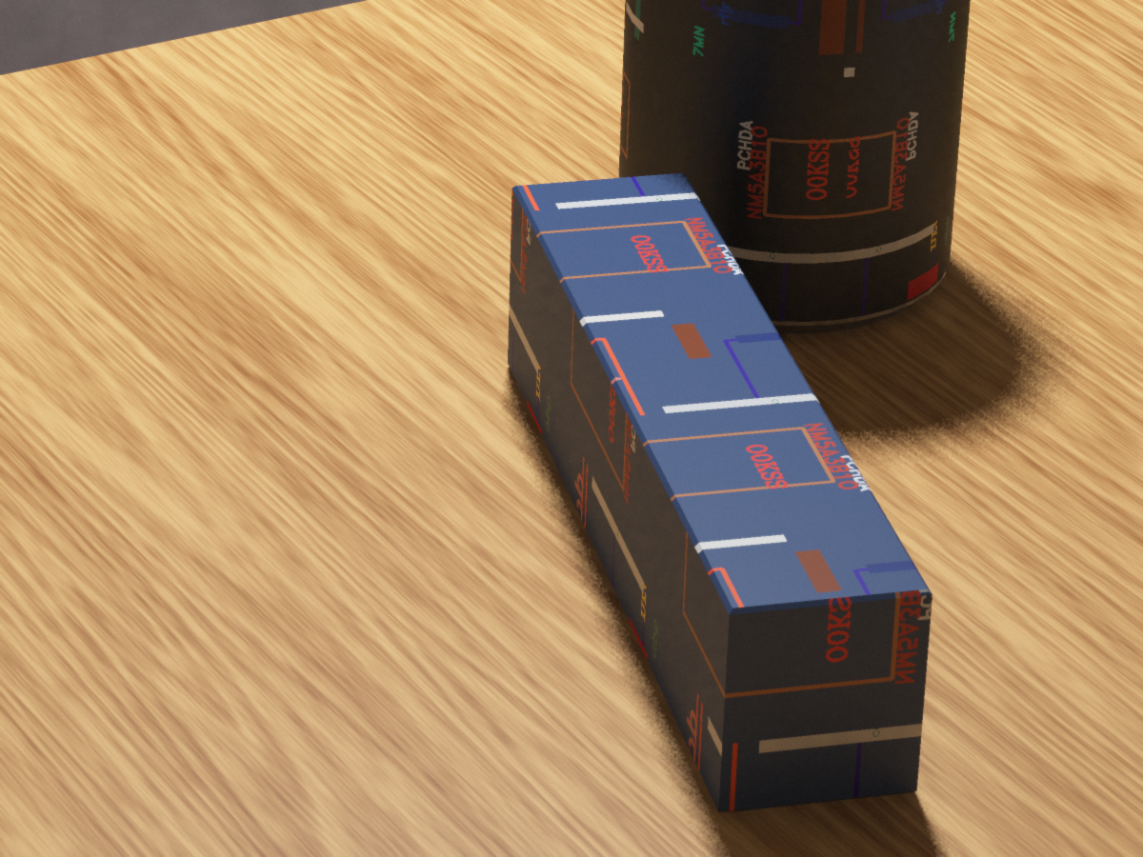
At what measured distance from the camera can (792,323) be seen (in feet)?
3.118

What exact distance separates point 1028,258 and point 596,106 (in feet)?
0.402

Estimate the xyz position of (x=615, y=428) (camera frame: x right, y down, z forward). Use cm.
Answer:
(0.8, 0.0, 84.4)

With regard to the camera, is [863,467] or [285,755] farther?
[863,467]

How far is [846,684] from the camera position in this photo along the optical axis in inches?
30.86

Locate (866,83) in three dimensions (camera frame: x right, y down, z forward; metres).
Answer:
(0.062, -0.072, 0.926)

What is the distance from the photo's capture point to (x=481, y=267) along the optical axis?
0.980 meters

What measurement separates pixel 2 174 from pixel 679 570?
0.891 ft

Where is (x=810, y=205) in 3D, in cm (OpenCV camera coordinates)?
(5.0, -4.7, 93.7)

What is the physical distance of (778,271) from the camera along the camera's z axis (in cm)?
94.4

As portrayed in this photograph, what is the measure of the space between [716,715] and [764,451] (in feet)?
0.194

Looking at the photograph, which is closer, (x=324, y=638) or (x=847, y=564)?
(x=847, y=564)

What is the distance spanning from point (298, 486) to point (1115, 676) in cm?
17.1

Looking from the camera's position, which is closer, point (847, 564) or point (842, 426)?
point (847, 564)

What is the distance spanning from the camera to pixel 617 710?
821 millimetres

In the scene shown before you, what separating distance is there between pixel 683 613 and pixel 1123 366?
180mm

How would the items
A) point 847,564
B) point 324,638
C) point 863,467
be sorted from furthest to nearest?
point 863,467 → point 324,638 → point 847,564

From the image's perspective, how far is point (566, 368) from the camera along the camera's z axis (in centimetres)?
88.3

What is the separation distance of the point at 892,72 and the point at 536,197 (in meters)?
0.080

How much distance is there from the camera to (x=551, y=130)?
1.043 meters

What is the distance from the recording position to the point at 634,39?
0.946m

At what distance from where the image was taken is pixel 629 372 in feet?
2.778

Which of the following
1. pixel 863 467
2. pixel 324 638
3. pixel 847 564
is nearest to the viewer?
pixel 847 564
